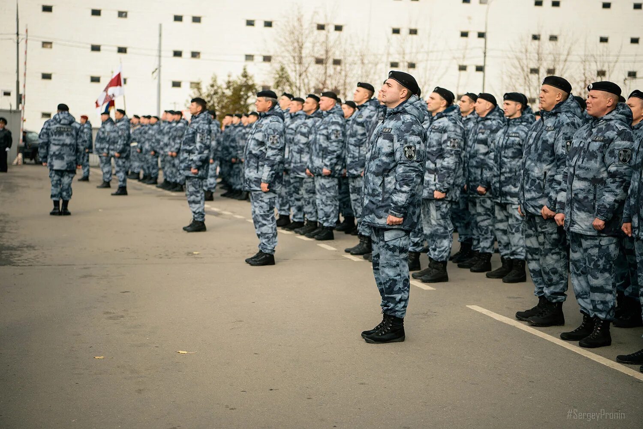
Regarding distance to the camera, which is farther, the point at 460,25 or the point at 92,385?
the point at 460,25

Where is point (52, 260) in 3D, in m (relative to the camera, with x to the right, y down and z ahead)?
(-3.54, 0.60, 9.39)

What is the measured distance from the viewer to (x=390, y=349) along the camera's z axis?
571cm

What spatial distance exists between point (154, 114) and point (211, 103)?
10.8 meters

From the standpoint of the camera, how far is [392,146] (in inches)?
233

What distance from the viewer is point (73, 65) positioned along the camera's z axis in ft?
159

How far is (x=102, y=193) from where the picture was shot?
20062mm

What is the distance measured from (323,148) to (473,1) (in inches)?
1788

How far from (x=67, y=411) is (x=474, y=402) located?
8.10ft

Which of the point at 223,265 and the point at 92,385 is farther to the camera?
the point at 223,265

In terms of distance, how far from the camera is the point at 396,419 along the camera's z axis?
4191 mm

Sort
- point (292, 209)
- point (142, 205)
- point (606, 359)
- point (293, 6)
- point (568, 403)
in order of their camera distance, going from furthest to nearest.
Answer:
point (293, 6), point (142, 205), point (292, 209), point (606, 359), point (568, 403)

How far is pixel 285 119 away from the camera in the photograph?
14727mm

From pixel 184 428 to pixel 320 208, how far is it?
8.20 metres

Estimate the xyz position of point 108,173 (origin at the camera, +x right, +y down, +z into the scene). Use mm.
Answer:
(-6469, -1238, 21750)

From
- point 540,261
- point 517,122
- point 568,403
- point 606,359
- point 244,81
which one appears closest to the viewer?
point 568,403

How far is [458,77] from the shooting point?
54.1m

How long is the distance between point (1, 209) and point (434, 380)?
42.0 feet

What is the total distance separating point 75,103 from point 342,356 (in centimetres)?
4731

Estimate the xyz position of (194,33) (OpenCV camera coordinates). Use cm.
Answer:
(-893, -1278, 5044)

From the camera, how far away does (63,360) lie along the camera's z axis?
516cm

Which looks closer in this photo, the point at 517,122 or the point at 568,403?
the point at 568,403

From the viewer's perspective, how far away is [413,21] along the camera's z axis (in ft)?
172
